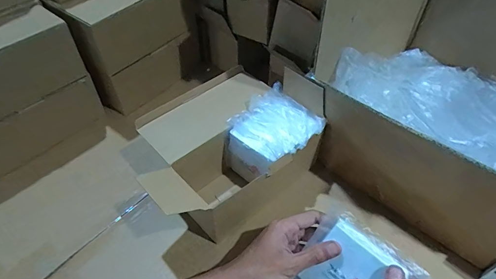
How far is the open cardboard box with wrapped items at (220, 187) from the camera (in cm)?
48.8
